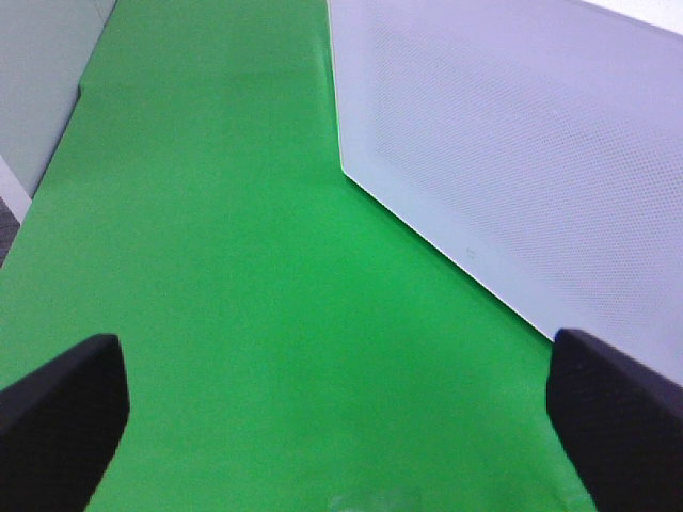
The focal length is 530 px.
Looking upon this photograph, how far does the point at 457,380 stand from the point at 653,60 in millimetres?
248

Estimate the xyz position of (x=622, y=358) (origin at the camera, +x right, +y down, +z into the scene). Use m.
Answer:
(0.055, 0.024, 0.103)

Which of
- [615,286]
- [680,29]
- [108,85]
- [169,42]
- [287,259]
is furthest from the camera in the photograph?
[169,42]

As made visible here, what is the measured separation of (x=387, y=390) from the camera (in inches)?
15.46

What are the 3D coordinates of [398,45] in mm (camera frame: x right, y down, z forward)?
(43, -137, 386)

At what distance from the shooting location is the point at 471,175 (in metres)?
0.387

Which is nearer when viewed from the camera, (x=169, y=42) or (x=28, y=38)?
(x=28, y=38)

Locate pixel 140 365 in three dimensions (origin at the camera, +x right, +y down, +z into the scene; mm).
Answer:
(-160, 106, 425)

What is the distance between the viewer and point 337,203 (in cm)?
54.0

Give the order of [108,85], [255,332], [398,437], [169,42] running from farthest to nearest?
[169,42]
[108,85]
[255,332]
[398,437]

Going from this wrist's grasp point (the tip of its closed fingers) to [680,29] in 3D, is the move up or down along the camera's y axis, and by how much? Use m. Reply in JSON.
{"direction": "up", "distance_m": 0.121}

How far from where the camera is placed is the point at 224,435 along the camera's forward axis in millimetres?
379

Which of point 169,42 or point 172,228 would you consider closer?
point 172,228

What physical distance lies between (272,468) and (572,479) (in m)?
0.196

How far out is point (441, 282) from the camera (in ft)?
1.509

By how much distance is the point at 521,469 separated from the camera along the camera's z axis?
0.347 metres

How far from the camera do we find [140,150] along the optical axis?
629 millimetres

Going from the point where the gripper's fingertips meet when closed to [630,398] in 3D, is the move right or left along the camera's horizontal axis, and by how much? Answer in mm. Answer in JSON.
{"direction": "right", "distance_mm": 51}

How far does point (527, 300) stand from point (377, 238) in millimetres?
152

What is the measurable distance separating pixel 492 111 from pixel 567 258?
0.108 meters

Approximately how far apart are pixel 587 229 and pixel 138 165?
483 millimetres

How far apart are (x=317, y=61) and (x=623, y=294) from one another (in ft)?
1.784

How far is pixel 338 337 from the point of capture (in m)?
0.428

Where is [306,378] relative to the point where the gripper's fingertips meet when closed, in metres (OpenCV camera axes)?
(-0.025, 0.080, 0.285)

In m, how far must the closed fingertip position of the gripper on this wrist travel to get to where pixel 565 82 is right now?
0.235

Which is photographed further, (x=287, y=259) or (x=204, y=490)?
(x=287, y=259)

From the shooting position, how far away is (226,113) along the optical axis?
671mm
